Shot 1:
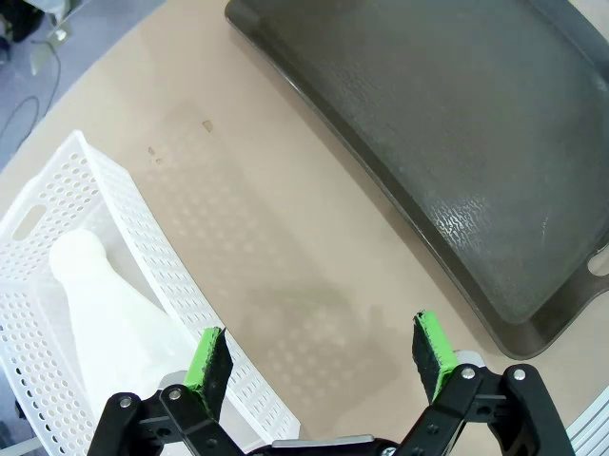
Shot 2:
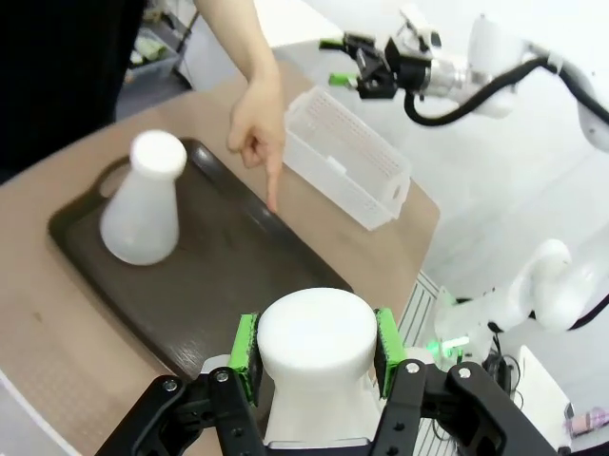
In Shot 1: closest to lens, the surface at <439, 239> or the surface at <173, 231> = surface at <439, 239>
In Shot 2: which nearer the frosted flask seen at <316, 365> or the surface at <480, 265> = frosted flask seen at <316, 365>
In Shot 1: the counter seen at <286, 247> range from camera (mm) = 254
